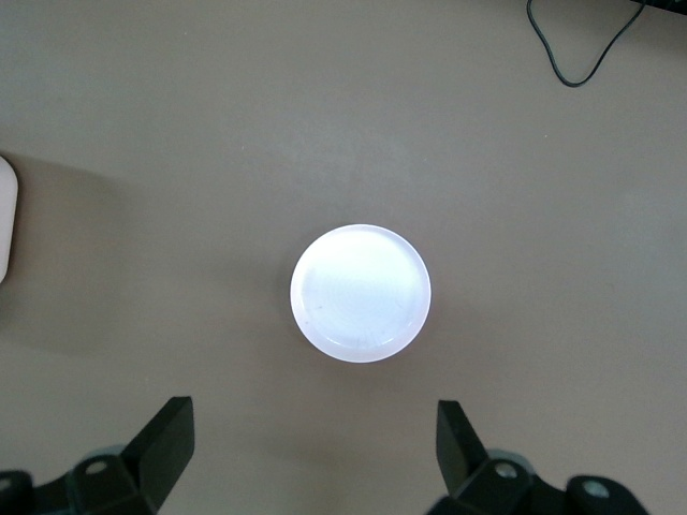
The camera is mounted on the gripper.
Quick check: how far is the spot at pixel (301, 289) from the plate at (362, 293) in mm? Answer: Just about 82 mm.
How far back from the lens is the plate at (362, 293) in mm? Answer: Estimated at 561 mm.
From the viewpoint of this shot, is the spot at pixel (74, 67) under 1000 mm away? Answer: Yes.
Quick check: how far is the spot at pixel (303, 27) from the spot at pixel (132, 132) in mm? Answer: roughly 263 mm
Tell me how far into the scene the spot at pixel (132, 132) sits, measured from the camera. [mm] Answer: 546 mm.
